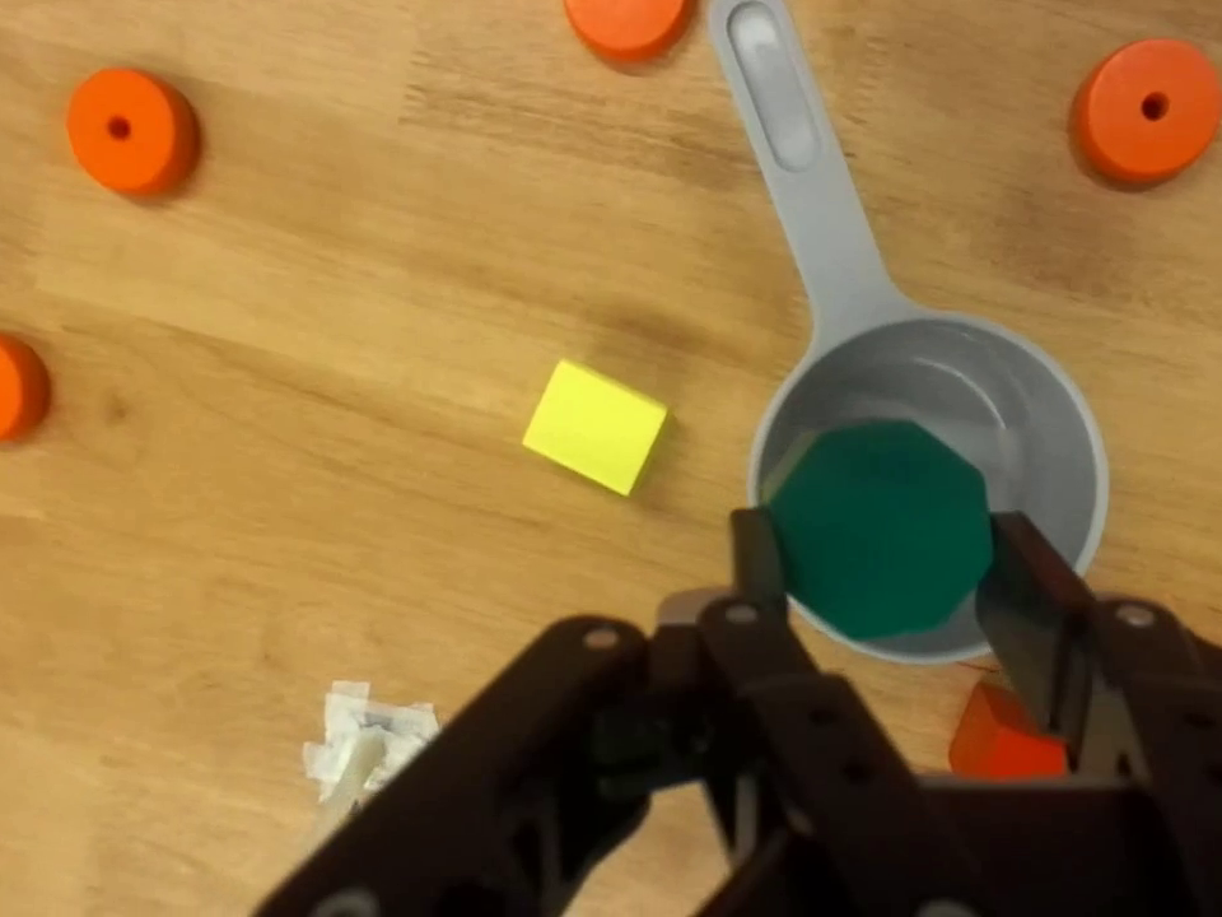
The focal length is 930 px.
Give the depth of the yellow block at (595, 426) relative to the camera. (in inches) About 10.3 in.
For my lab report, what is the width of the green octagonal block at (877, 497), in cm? About 3.7 cm.
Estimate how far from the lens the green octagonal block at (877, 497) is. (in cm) About 15.8 cm.
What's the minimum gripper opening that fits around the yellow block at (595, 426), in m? About 0.035 m.
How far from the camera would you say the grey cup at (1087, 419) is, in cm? About 21.5 cm.
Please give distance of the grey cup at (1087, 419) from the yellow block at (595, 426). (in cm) About 12.7 cm.
